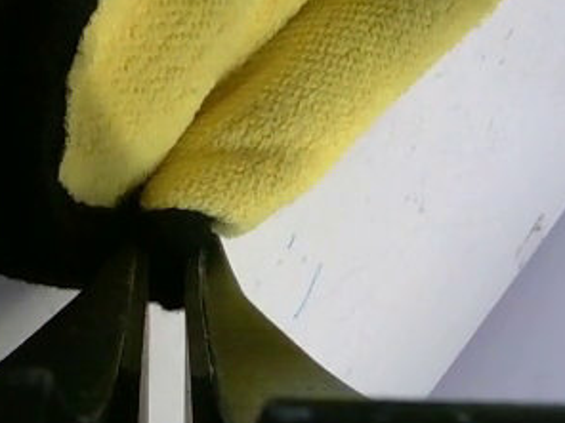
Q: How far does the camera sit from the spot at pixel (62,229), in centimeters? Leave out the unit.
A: 11.8
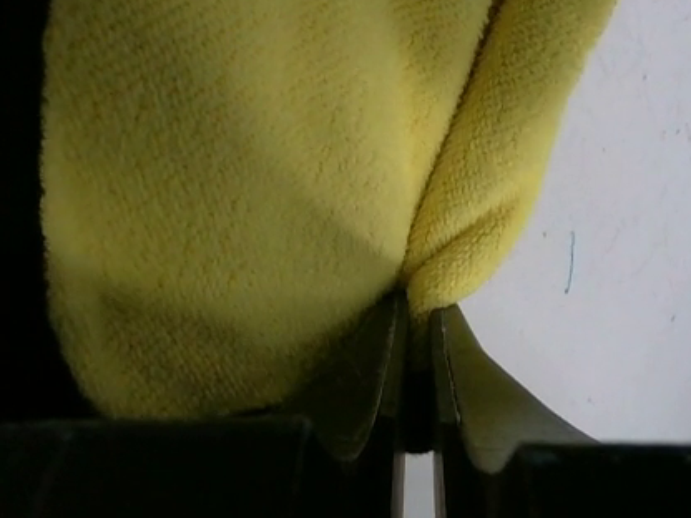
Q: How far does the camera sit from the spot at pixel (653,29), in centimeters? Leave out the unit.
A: 20.2
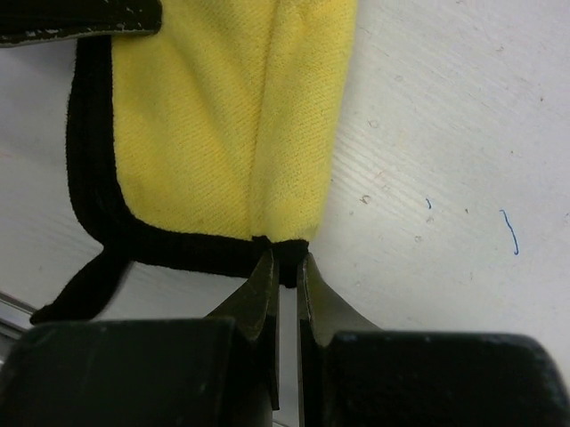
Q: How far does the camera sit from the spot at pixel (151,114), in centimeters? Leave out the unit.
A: 15.2
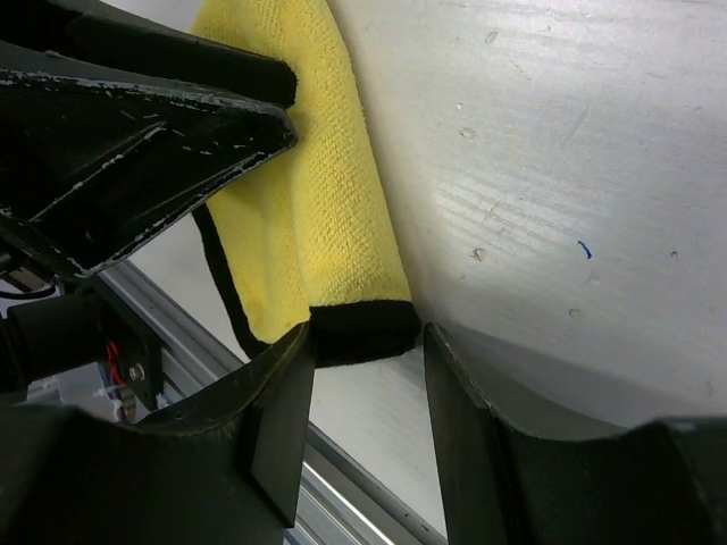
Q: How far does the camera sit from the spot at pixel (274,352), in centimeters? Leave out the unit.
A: 11.2
